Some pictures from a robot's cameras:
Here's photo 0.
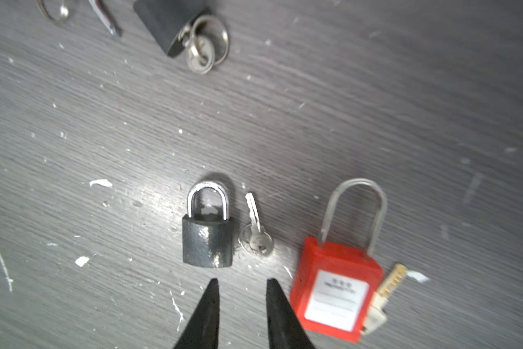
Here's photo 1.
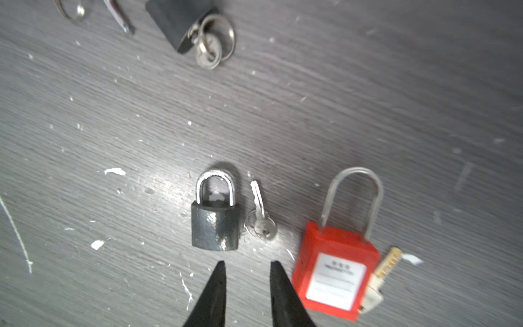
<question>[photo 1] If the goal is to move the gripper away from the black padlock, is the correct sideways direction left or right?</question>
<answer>right</answer>
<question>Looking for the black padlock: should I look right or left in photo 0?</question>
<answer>left</answer>
